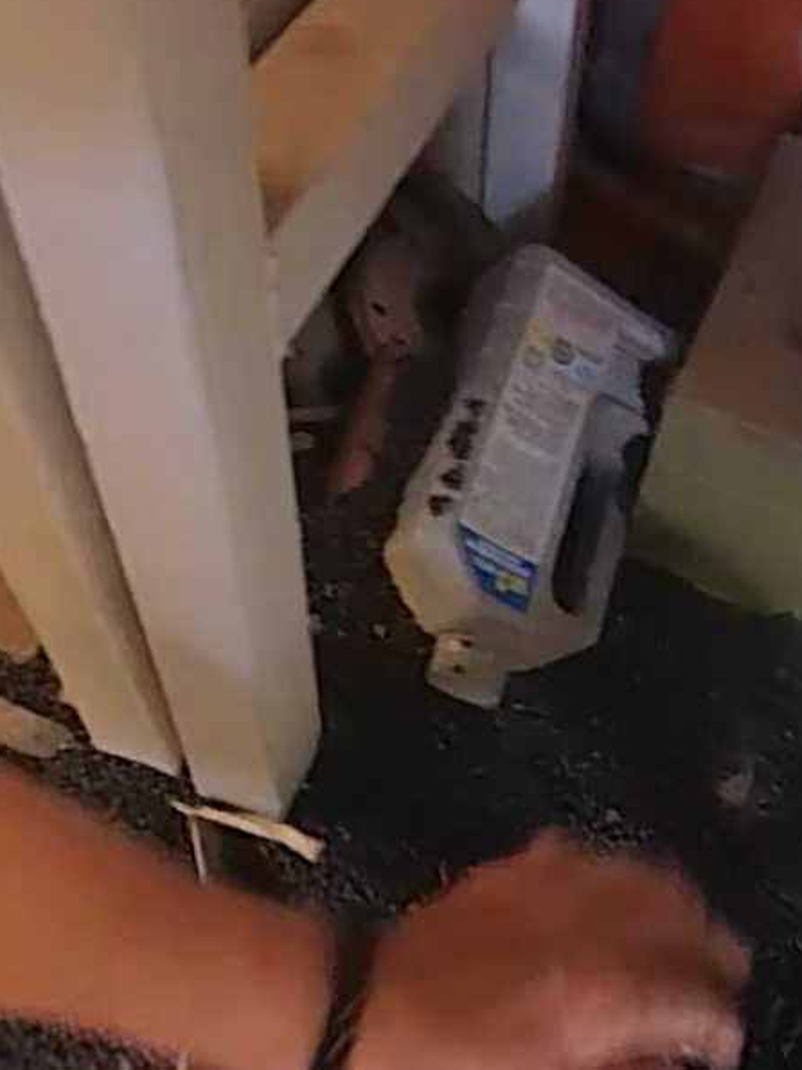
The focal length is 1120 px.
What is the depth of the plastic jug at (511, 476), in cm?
53.6
